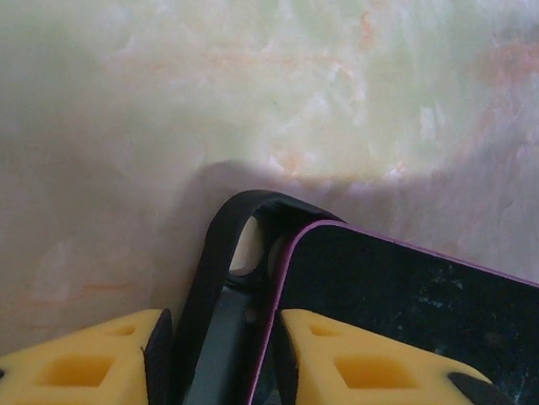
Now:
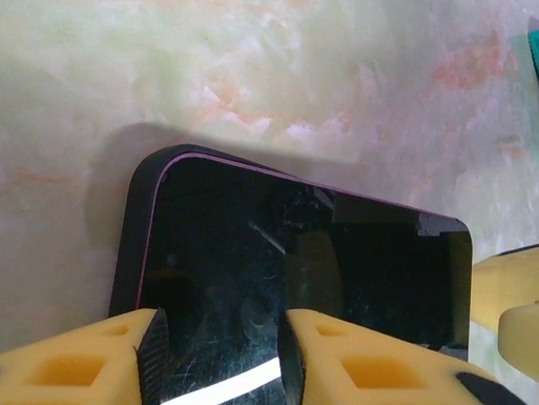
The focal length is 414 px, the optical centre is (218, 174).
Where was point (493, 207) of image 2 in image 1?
[534, 237]
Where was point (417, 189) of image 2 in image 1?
[465, 231]
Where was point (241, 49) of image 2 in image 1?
[307, 109]
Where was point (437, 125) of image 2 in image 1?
[489, 159]
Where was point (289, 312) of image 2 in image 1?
on the gripper
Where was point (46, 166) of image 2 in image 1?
[112, 273]
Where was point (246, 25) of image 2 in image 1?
[313, 81]
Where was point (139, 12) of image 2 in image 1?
[207, 83]
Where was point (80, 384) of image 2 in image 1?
on the gripper
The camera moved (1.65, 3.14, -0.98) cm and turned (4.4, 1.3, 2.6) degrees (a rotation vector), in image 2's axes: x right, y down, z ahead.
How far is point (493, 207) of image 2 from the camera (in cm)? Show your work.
In image 1: (534, 237)
Lens distortion: small
With the camera's turn undone = (534, 237) rotated by (-4.4, -1.3, -2.6) degrees = (527, 254)
Shift in y = 254 - 207 = 47 px
Pixels from centre = 254 - 174 = 80 px
Depth = (focal length · move down - pixels from centre · move ahead) / shift = (414 · 3.14 - 80 · (-0.98)) / 47 = (1299.96 - (-78.4)) / 47 = 1378.36 / 47 = 29.3 cm
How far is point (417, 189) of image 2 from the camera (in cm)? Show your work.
In image 1: (465, 231)
Lens distortion: small
With the camera's turn undone = (465, 231) rotated by (-4.4, -1.3, -2.6) degrees = (458, 252)
Shift in y = 252 - 189 = 63 px
Pixels from centre = 252 - 174 = 78 px
Depth = (focal length · move down - pixels from centre · move ahead) / shift = (414 · 3.14 - 78 · (-0.98)) / 63 = (1299.96 - (-76.44)) / 63 = 1376.4 / 63 = 21.8 cm
